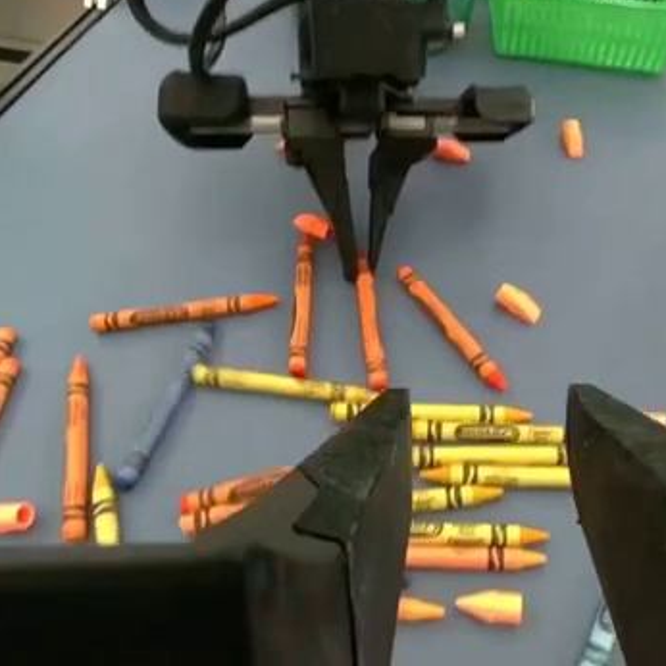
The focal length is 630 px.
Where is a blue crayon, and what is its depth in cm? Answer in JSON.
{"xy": [139, 457], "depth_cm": 27.2}
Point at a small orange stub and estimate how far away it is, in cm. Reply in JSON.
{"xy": [6, 518], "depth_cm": 25.3}
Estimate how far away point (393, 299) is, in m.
0.33
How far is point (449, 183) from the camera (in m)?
0.39
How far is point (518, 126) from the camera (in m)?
0.33
